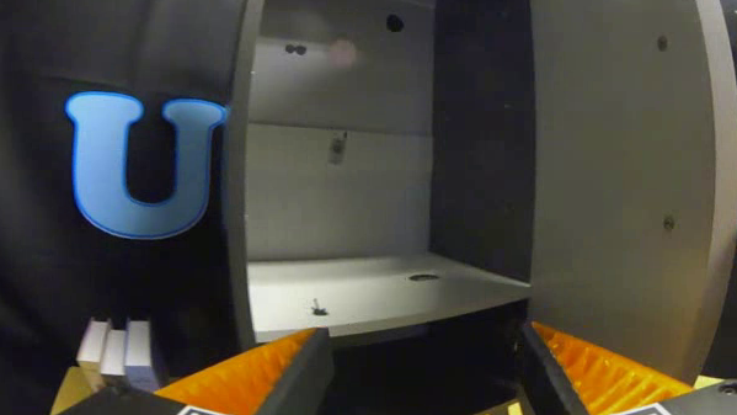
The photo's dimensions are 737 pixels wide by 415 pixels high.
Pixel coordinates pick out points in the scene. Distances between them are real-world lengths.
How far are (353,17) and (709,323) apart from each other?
2.383 feet

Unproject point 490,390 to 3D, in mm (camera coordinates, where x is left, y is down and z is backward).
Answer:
(-168, 322, -517)

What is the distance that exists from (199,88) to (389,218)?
46.1 cm

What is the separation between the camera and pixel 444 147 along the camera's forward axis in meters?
0.675

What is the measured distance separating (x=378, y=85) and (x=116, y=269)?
0.633m

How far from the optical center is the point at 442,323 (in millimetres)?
683

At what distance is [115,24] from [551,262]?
2.908 feet

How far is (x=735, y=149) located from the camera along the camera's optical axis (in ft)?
0.809

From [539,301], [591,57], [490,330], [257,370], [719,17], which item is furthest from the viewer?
[490,330]

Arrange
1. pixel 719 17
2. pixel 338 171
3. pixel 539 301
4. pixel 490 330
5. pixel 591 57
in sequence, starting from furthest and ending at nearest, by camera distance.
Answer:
pixel 338 171 > pixel 490 330 > pixel 539 301 > pixel 591 57 > pixel 719 17

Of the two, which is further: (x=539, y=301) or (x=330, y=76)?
(x=330, y=76)

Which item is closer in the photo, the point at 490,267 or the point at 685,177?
the point at 685,177

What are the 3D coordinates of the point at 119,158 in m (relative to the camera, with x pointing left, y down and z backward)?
(0.468, -0.081, -0.628)

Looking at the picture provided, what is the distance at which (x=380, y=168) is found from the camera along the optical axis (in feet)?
2.201

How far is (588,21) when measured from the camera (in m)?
0.355

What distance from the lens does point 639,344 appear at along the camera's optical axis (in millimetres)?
326

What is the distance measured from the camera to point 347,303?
1.415 ft

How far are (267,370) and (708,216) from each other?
1.189ft

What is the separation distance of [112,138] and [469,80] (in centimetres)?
65.8

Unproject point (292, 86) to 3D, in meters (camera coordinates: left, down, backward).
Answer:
(0.128, -0.216, -0.601)

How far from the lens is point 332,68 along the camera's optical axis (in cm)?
62.0

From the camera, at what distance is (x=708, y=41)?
8.99 inches
